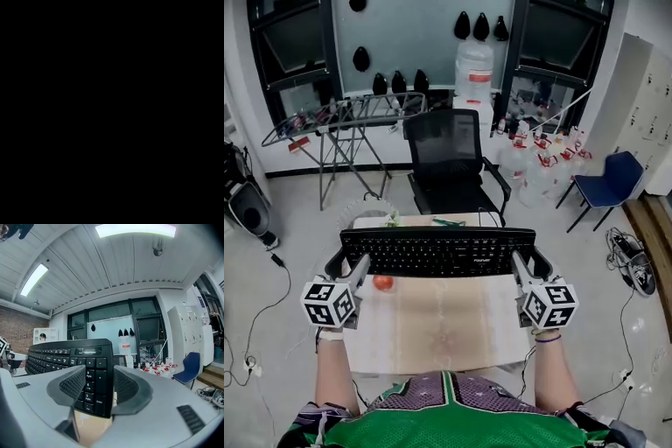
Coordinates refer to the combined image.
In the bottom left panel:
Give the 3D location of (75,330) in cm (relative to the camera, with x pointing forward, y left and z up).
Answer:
(243.3, 148.2, 24.1)

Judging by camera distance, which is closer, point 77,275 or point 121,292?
point 77,275

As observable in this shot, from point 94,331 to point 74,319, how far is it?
47.62 inches

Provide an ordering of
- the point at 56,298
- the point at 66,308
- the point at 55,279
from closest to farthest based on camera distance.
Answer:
the point at 55,279, the point at 56,298, the point at 66,308

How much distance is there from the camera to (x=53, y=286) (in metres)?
1.166

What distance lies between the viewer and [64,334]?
2.242 metres

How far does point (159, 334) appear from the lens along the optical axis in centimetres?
196.8

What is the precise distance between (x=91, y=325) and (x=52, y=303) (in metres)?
1.886

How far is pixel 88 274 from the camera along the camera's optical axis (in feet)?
3.993

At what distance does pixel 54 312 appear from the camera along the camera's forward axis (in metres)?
2.230

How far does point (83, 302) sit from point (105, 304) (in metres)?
0.806

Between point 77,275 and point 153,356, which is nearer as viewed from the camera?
point 77,275

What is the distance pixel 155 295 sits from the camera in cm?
193.1

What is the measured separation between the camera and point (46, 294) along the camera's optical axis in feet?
4.289

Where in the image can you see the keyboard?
(91,386)

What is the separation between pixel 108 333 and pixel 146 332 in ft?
3.980

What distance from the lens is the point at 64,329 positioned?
7.408ft

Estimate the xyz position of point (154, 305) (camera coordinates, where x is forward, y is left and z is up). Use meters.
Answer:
(2.084, -1.536, 1.042)
